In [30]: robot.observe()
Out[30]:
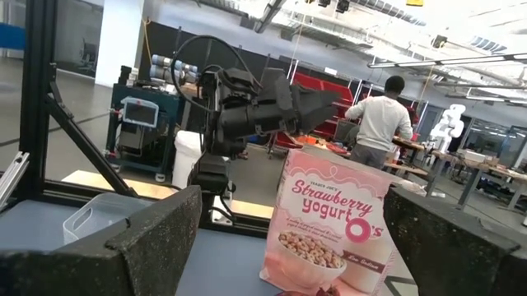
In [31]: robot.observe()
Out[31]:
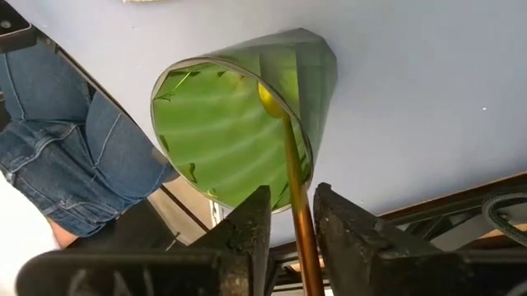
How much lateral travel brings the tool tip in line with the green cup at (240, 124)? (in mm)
Probably 28 mm to the left.
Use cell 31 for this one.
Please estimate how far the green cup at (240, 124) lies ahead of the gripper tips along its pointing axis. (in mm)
Approx. 84 mm.
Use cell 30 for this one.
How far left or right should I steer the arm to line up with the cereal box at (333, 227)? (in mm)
It comes to 101 mm to the right.
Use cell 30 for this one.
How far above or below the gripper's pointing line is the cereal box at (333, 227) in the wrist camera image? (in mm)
Jog 214 mm down.
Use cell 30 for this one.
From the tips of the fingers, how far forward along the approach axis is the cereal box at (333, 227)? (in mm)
Roughly 262 mm ahead of the tips.
